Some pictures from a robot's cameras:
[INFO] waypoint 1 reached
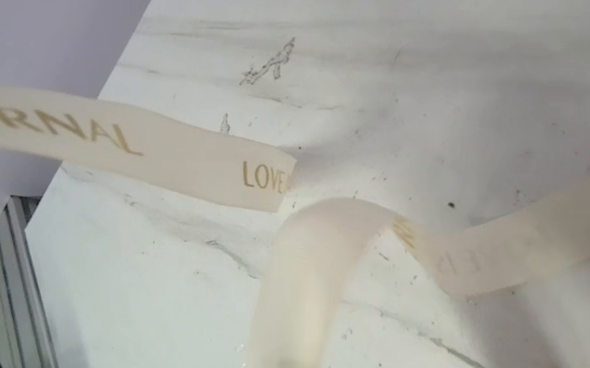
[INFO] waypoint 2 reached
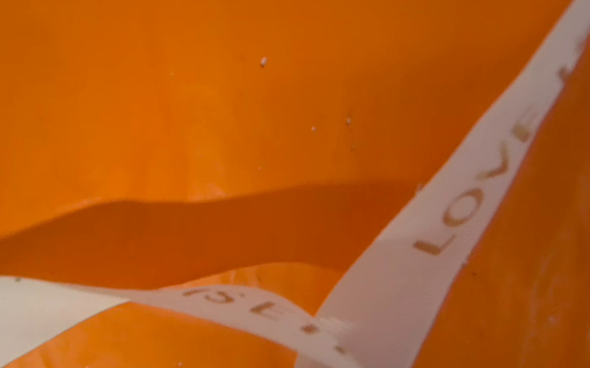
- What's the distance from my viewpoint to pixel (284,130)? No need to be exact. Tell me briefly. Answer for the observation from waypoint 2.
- Approximately 11 centimetres.
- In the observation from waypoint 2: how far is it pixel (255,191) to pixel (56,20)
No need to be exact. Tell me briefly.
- Around 6 centimetres.
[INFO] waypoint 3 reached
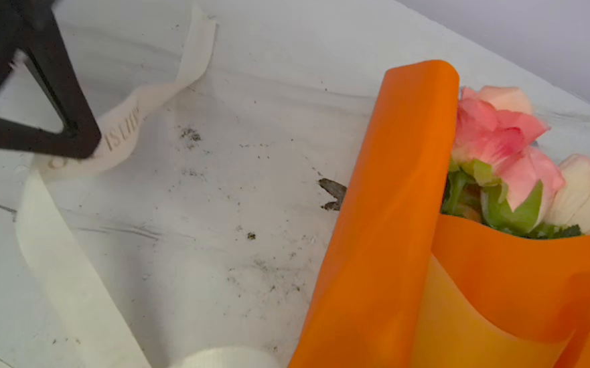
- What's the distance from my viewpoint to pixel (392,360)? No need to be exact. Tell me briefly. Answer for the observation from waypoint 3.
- Somewhere near 19 centimetres.
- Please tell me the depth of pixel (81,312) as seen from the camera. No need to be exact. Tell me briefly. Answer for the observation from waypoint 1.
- Close to 36 centimetres.
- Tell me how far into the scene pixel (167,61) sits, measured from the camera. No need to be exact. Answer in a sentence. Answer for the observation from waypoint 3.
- I'd say 41 centimetres.
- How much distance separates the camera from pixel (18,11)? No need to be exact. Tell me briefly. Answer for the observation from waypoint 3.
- 15 centimetres.
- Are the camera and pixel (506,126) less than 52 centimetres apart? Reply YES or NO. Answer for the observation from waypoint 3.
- YES
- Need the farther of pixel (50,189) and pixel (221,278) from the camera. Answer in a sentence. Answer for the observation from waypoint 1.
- Pixel (50,189) is further away.
